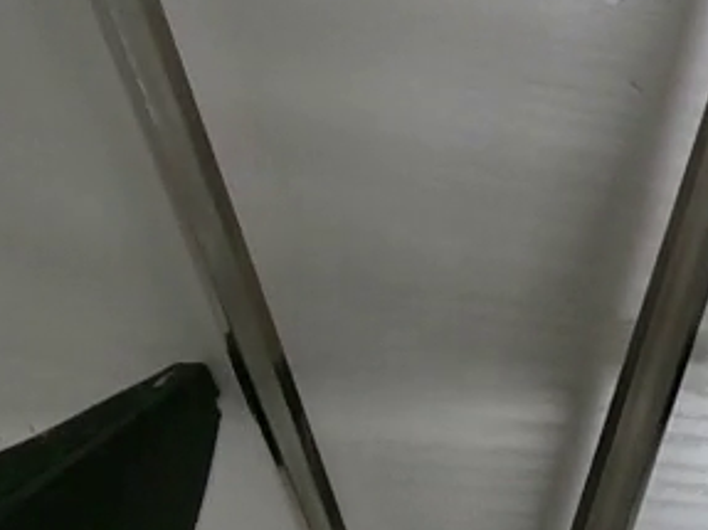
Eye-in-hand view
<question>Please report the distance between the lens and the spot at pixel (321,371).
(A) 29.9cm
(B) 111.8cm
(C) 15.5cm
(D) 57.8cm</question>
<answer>C</answer>
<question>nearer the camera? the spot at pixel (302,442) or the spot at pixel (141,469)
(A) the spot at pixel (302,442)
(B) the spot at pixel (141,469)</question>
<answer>B</answer>
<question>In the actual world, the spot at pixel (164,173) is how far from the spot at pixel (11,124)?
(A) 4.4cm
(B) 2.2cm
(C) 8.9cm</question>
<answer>B</answer>
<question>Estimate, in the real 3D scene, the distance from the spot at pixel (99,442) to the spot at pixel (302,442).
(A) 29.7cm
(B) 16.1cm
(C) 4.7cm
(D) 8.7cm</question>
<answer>C</answer>
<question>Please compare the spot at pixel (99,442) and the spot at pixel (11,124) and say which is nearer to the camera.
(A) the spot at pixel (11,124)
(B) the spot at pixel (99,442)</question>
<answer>B</answer>
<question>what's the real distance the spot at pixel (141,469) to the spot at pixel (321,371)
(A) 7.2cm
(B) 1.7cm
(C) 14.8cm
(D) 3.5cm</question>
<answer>D</answer>
